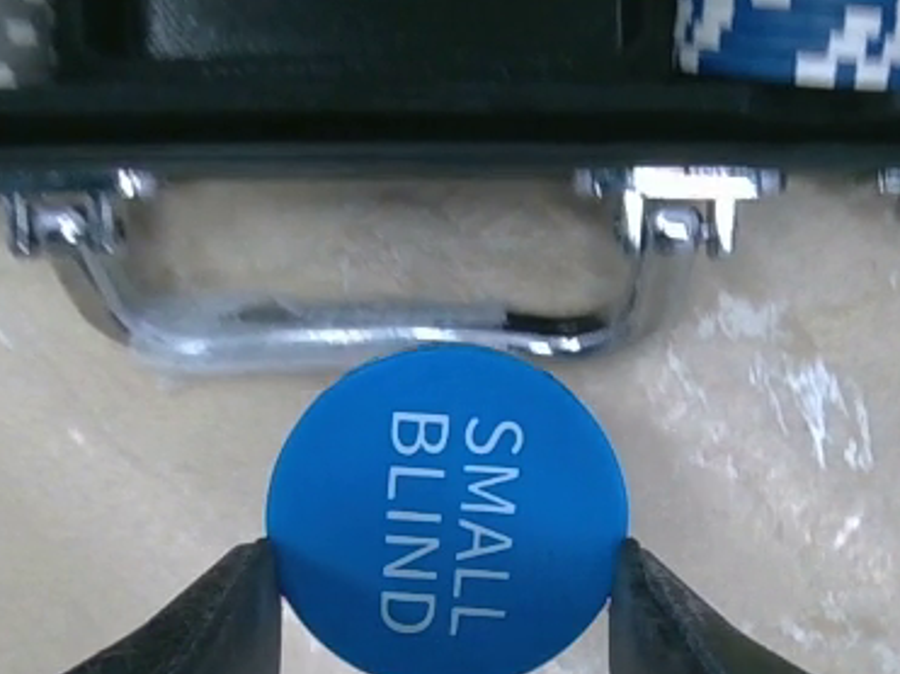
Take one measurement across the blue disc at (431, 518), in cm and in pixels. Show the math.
Actual size ≈ 4.9 cm
Endpoints: (268, 518), (627, 518)
Size in the image = 627 − 268 = 359 px
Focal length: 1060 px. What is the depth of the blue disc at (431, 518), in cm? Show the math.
Distance from the camera = focal length × actual size / size in the image = 1060 × 4.9 / 359 = 14.5 cm
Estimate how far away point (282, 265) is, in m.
0.209
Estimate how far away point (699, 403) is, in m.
0.211
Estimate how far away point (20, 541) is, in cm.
22.4
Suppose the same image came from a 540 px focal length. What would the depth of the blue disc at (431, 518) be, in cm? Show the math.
Distance from the camera = focal length × actual size / size in the image = 540 × 4.9 / 359 = 7.4 cm
